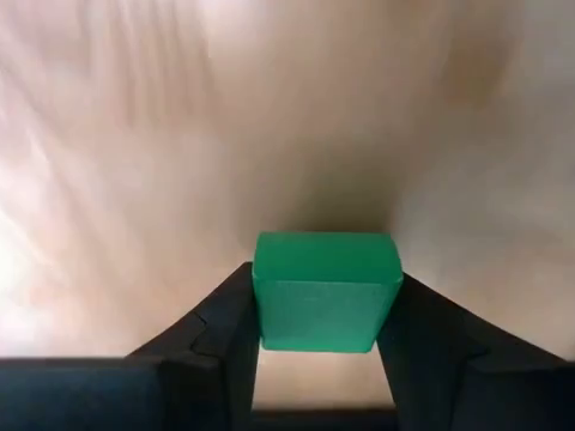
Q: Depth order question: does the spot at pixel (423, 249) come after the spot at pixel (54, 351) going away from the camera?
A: no
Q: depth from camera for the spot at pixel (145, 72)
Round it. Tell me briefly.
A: Looks like 8 centimeters.
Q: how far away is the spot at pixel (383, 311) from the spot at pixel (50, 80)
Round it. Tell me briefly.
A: Somewhere around 9 centimeters.
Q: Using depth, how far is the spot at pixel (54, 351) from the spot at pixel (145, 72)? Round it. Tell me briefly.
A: approx 12 centimeters
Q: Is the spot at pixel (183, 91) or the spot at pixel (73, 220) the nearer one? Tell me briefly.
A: That would be the spot at pixel (183, 91).
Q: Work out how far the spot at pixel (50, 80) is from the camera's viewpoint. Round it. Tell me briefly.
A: Around 8 centimeters.
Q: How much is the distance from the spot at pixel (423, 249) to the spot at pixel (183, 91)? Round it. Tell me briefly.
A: Somewhere around 7 centimeters.
